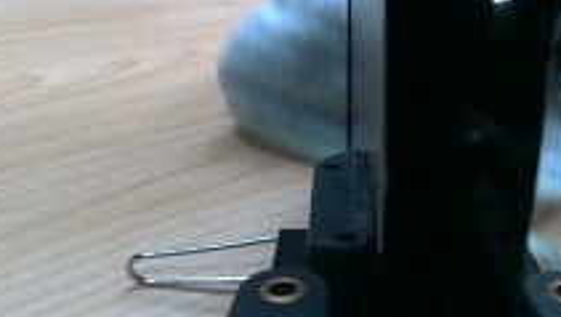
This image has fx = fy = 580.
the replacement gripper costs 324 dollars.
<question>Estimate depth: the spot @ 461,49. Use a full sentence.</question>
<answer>Relative to the camera, the spot @ 461,49 sits at a depth of 2.2 inches.</answer>
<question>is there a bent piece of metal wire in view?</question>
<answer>yes, there is</answer>
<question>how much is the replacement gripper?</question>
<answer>the replacement gripper costs 324 dollars.</answer>
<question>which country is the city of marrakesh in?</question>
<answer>marrakesh is in morocco.</answer>
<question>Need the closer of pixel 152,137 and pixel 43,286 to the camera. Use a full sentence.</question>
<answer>Of pixel 152,137 and pixel 43,286, the one in front from the camera's view is pixel 43,286.</answer>
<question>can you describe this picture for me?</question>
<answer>a close-up of black gripper parts and a looped metal wire over a light wood surface, with a blurry grey-blue soft-looking thing behind them.</answer>
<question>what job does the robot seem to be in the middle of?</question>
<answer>it's hard to tell, but it may be working near a soft, blurry item on a table.</answer>
